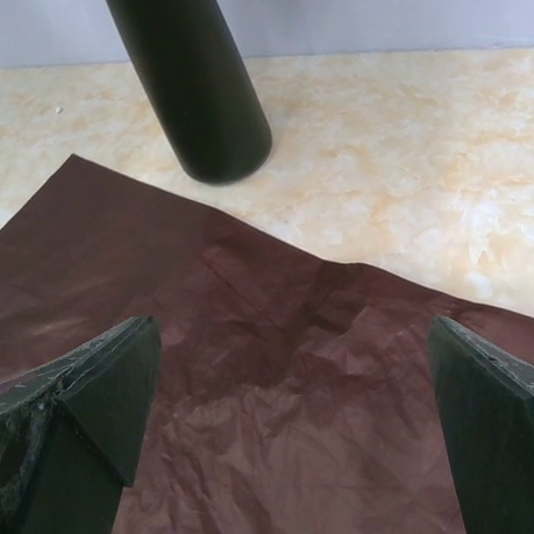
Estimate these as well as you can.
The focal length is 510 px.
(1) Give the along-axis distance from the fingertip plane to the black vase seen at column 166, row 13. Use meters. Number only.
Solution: 0.305
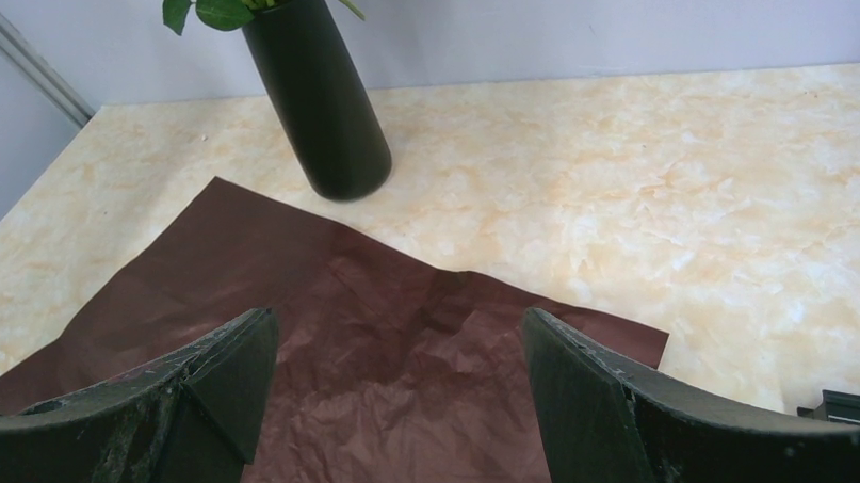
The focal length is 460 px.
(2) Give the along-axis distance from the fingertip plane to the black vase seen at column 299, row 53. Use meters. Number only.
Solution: 0.309
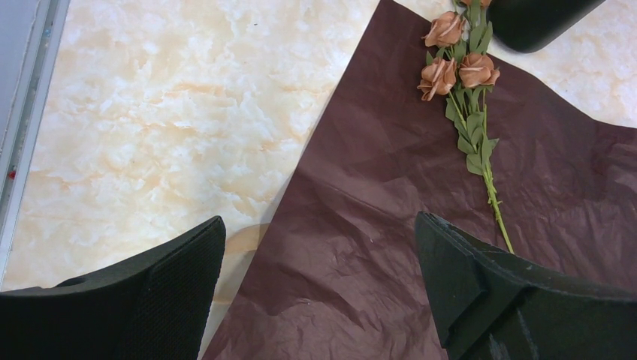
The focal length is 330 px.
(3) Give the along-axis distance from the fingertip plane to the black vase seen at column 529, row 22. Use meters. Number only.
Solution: 0.324
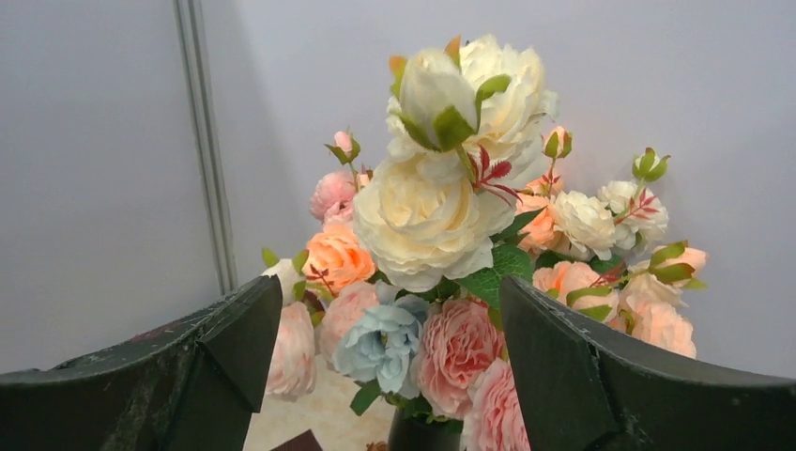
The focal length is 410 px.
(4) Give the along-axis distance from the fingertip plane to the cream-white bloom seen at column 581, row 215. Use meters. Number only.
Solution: 0.157
